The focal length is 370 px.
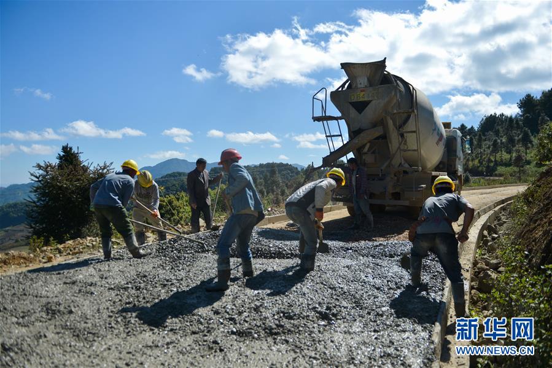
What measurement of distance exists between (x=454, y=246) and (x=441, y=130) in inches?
290

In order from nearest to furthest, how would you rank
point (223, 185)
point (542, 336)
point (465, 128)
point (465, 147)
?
point (542, 336) → point (465, 147) → point (223, 185) → point (465, 128)

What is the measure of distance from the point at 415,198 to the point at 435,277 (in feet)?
14.6

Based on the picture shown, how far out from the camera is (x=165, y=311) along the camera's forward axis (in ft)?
12.1

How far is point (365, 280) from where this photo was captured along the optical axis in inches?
184

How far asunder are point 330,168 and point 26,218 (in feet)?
29.9

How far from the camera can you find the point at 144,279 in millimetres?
4629

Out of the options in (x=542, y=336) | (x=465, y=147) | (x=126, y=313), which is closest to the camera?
(x=542, y=336)

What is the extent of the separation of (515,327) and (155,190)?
6.01 m

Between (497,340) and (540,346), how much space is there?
0.66m

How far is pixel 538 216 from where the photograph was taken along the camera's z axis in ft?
18.3

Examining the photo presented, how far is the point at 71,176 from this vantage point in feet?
35.8

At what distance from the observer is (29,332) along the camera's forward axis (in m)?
3.08

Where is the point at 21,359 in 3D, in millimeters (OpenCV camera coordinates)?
(-1812, 1247, 2672)

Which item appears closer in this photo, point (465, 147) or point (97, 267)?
point (97, 267)

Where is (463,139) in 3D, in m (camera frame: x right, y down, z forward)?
(6.60, -1.57, 13.17)

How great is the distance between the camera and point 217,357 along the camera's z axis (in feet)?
9.66

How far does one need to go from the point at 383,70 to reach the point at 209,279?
21.0 feet

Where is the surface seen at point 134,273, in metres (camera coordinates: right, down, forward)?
(-1.84, 1.16, 4.89)

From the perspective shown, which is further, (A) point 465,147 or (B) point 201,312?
(A) point 465,147

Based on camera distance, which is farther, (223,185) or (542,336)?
(223,185)

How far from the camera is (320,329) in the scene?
3.45 meters

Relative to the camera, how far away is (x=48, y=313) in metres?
3.49
